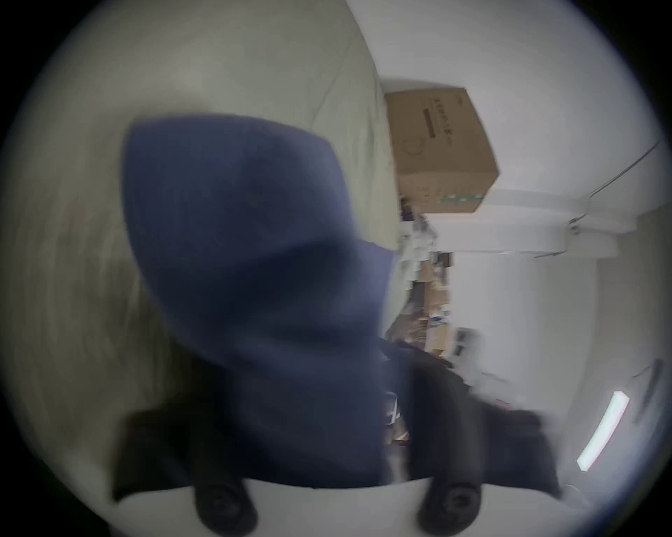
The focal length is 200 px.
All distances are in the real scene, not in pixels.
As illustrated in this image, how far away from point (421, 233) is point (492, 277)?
2549 millimetres

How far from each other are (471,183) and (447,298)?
2363 mm

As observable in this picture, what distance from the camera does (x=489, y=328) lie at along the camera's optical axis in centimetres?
241.6

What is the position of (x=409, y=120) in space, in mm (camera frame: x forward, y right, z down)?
(758, 361, -734)

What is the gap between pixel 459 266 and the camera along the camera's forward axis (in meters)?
2.694

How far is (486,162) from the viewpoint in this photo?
24.65 inches

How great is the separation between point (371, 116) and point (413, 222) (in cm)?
64.2

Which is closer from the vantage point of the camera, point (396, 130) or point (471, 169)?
point (471, 169)

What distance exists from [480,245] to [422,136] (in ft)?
8.376

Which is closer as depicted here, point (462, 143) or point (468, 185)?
point (462, 143)

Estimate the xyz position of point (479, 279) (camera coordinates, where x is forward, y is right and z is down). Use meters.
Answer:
(2.561, 2.204, 0.155)

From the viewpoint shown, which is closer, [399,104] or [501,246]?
[399,104]

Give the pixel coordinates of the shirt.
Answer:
[254,255]

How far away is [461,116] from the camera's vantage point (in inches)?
26.05

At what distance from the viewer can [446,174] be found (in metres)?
0.730

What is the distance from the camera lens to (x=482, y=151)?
0.631m

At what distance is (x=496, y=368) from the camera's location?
2.284 meters

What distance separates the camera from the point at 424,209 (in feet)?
3.784
